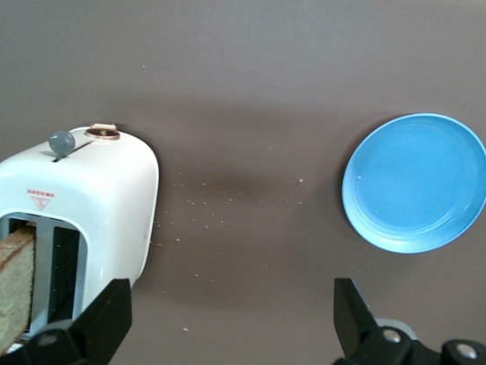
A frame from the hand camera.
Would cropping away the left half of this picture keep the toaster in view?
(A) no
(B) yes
A

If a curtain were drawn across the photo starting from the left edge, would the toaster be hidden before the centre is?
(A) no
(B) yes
B

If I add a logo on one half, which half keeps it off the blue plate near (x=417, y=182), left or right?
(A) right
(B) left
B

